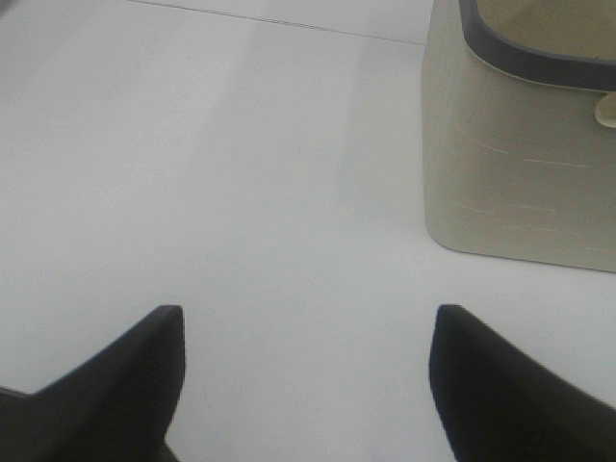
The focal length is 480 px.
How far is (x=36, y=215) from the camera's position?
17.80 inches

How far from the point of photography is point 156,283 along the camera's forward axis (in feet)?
1.342

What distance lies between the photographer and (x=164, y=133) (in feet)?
1.754

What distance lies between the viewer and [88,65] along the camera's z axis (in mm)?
612

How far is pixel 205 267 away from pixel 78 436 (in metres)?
0.360

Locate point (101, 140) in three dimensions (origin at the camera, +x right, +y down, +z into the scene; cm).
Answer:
(-22.3, -8.0, 52.2)

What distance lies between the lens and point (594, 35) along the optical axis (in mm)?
573

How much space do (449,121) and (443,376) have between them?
0.296 meters

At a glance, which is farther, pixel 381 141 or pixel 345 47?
pixel 345 47

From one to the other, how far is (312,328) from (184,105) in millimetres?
322

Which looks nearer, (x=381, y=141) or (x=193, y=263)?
(x=193, y=263)

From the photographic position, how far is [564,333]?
1.284ft

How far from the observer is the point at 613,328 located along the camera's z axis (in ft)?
1.296

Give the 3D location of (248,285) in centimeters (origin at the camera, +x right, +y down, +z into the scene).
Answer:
(-5.1, 6.1, 41.1)

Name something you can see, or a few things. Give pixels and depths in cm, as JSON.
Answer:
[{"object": "beige basket", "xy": [519, 163], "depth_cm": 34.2}]

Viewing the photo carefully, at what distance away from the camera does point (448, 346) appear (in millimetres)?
109

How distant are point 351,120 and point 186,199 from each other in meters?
0.216

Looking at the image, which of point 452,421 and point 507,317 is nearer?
point 452,421
